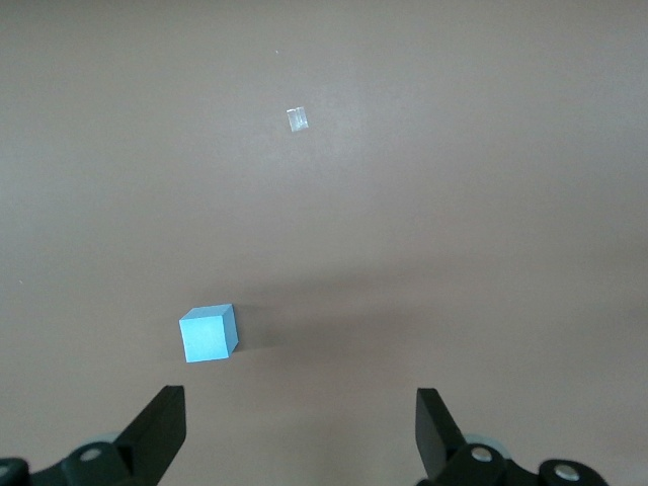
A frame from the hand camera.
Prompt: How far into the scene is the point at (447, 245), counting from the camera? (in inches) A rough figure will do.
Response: 23

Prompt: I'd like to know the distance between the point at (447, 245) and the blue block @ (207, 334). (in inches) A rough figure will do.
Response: 14

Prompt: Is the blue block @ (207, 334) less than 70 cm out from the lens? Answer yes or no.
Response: yes

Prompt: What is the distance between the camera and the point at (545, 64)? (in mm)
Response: 535

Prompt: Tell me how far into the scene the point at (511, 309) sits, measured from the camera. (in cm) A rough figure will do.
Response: 59

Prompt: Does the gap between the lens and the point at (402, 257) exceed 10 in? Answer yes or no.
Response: yes

